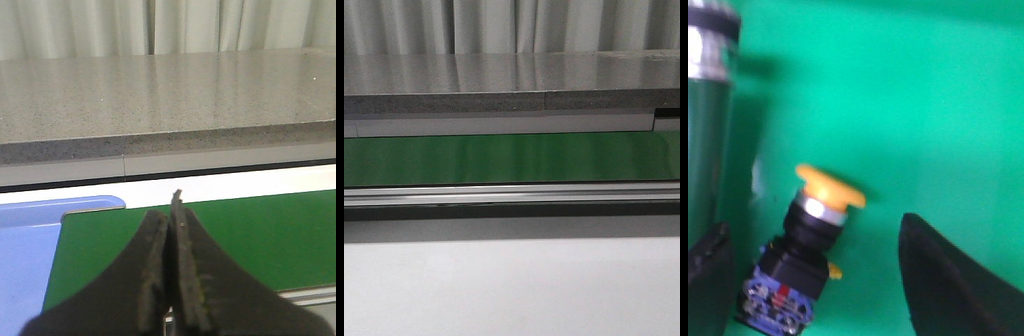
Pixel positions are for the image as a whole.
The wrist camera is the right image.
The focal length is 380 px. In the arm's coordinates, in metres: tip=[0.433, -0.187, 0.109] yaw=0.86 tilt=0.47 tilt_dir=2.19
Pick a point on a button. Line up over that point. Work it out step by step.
Button: at (803, 257)
Going straight down, the gripper lands at: (804, 224)
Offset right in the picture ≈ -0.001 m
Offset up in the picture ≈ -0.016 m
Picture right, in the arm's axes = (cos(yaw), sin(yaw)) = (cos(0.86), sin(0.86)) = (0.652, 0.758)
Picture up, in the arm's axes = (-sin(yaw), cos(yaw)) = (-0.758, 0.652)
Move = offset right · picture right + offset up · picture up = -0.001 · (0.652, 0.758) + (-0.016) · (-0.758, 0.652) = (0.011, -0.011) m
Target = tip + move = (0.433, -0.187) + (0.011, -0.011) = (0.444, -0.198) m
Length of the move = √(0.011² + (-0.011)²) = 0.016 m
Lined up before moving (within 0.02 m)? 0.016 < 0.02, so yes
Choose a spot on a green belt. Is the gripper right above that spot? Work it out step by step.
Green belt: at (916, 82)
Going straight down, the gripper lands at: (804, 224)
Offset right in the picture ≈ 0.068 m
Offset up in the picture ≈ 0.074 m
Picture right, in the arm's axes = (cos(yaw), sin(yaw)) = (cos(0.86), sin(0.86)) = (0.652, 0.758)
Picture up, in the arm's axes = (-sin(yaw), cos(yaw)) = (-0.758, 0.652)
Move = offset right · picture right + offset up · picture up = 0.068 · (0.652, 0.758) + 0.074 · (-0.758, 0.652) = (-0.012, 0.100) m
Target = tip + move = (0.433, -0.187) + (-0.012, 0.100) = (0.421, -0.087) m
Length of the move = √((-0.012)² + 0.100²) = 0.101 m
Lined up (within 0.02 m)? 0.101 ≥ 0.02, so no
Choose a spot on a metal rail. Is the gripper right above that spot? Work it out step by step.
Metal rail: at (704, 49)
Going straight down, the gripper lands at: (804, 224)
Offset right in the picture ≈ -0.039 m
Offset up in the picture ≈ 0.070 m
Picture right, in the arm's axes = (cos(yaw), sin(yaw)) = (cos(0.86), sin(0.86)) = (0.652, 0.758)
Picture up, in the arm's axes = (-sin(yaw), cos(yaw)) = (-0.758, 0.652)
Move = offset right · picture right + offset up · picture up = -0.039 · (0.652, 0.758) + 0.070 · (-0.758, 0.652) = (-0.078, 0.016) m
Target = tip + move = (0.433, -0.187) + (-0.078, 0.016) = (0.355, -0.171) m
Length of the move = √((-0.078)² + 0.016²) = 0.080 m
Lined up (within 0.02 m)? 0.080 ≥ 0.02, so no
